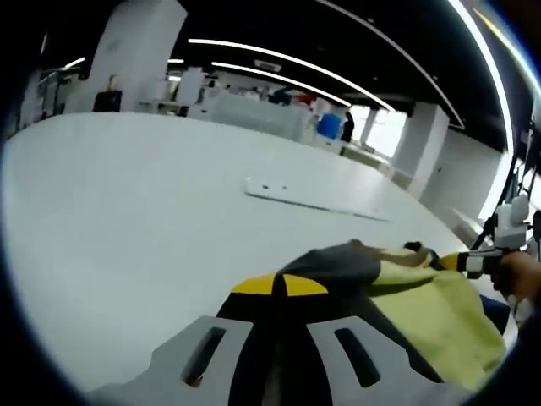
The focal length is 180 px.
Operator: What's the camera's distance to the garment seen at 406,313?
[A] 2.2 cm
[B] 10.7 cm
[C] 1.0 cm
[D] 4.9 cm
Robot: [B]
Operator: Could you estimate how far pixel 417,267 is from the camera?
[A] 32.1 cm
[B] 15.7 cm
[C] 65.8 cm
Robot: [B]
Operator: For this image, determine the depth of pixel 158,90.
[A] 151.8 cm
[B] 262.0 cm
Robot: [A]
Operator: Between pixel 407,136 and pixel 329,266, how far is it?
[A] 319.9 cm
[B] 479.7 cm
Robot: [B]
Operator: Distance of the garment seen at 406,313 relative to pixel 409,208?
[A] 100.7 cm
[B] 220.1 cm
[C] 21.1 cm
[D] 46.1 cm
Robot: [D]
